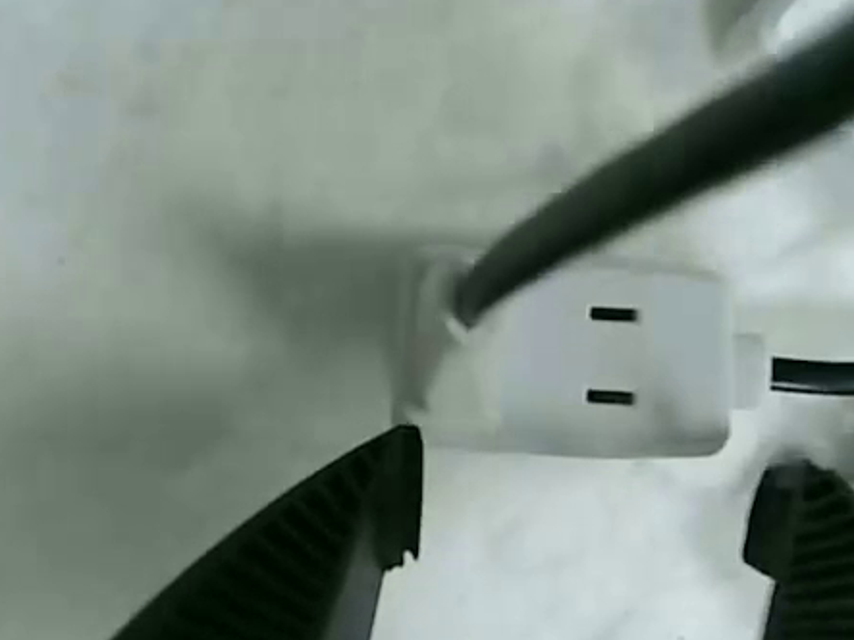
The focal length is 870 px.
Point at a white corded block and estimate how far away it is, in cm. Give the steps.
Pixel: (608, 361)
Edges: (401, 346), (769, 374)
Span in the image = √((769 − 401)² + (374 − 346)²) = 369 px
Real span ≈ 5.5 cm
Distance from the camera = focal length × real span / span in the image = 870 × 5.5 / 369 = 13.0 cm
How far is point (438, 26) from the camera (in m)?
0.14
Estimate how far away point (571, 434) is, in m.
0.12
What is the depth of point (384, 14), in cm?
14.3
